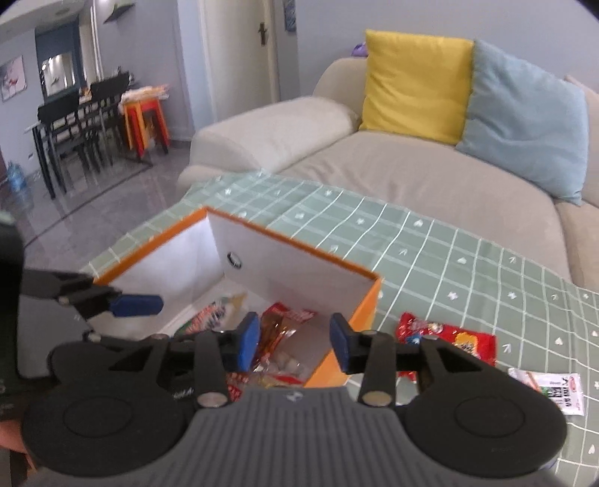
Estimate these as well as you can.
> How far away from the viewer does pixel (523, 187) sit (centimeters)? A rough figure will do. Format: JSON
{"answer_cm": 55}
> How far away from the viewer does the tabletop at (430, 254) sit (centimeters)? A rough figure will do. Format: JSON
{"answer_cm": 40}
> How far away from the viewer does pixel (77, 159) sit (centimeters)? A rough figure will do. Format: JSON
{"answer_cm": 255}
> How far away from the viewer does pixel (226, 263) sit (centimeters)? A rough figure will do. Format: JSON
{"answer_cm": 35}
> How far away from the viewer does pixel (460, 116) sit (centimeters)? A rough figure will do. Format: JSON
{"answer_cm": 70}
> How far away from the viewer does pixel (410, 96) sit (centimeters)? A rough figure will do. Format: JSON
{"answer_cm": 77}
